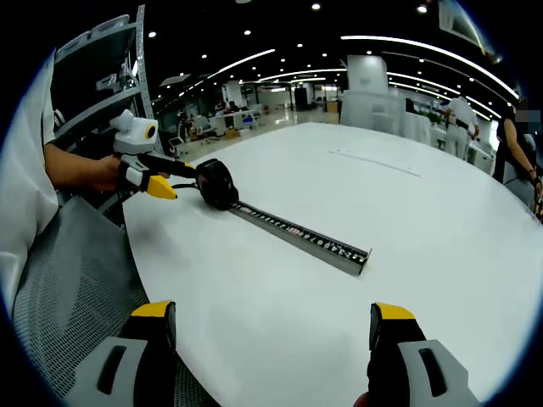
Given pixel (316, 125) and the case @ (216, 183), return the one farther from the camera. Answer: pixel (316, 125)
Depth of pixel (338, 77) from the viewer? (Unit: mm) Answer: 4203 mm
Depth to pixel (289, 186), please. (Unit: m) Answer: 0.347 m
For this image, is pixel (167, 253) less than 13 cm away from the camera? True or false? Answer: false
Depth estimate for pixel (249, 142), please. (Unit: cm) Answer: 70.1 cm
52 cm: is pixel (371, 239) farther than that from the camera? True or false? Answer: false
